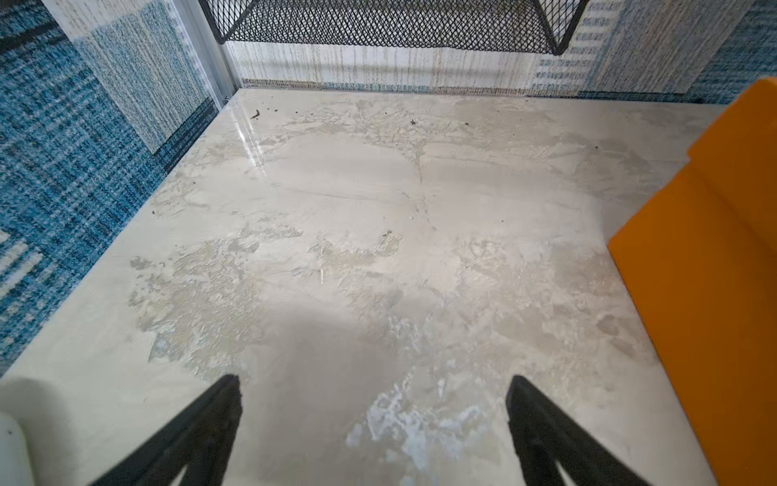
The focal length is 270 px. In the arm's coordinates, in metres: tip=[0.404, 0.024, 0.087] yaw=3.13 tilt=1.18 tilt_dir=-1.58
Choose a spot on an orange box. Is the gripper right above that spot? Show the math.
Orange box: pixel (694, 250)
Where the gripper would land: (379, 423)
Offset right in the picture ≈ 0.166 m
Offset up in the picture ≈ 0.062 m
Picture right, in the arm's axes = (cos(yaw), sin(yaw)) = (cos(3.13), sin(3.13)) = (-1.000, 0.012)
Picture up, in the arm's axes = (-sin(yaw), cos(yaw)) = (-0.012, -1.000)
Move = offset right × picture right + offset up × picture up = 0.166 × (-1.000, 0.012) + 0.062 × (-0.012, -1.000) = (-0.167, -0.060) m
Goal = tip + move = (0.404, 0.024) + (-0.167, -0.060) = (0.237, -0.036) m
Length of the move = √((-0.167)² + (-0.060)²) = 0.177 m
Lined up (within 0.02 m)? 0.177 ≥ 0.02, so no
